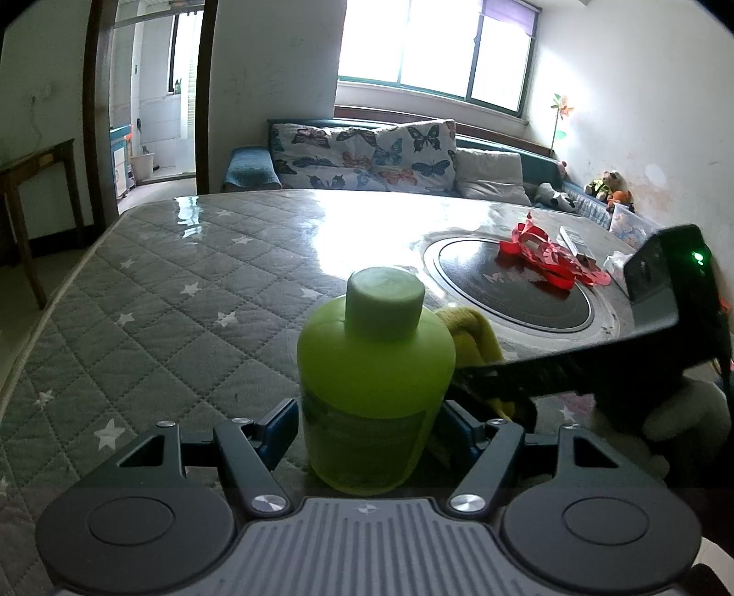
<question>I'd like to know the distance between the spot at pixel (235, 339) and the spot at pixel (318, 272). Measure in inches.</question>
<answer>Straight line: 5.1 inches.</answer>
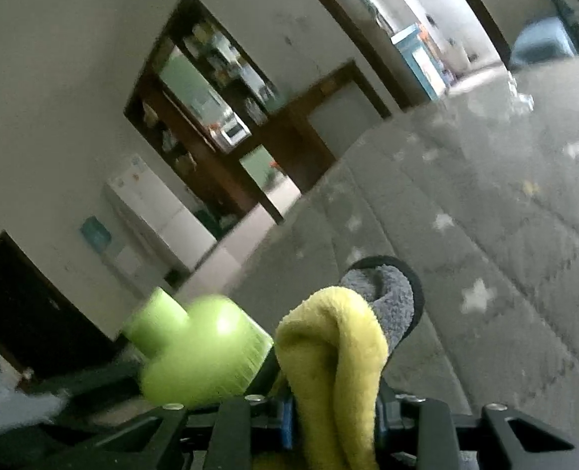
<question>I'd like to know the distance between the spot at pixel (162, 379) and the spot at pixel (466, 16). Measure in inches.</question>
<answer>Straight line: 165.6 inches.</answer>
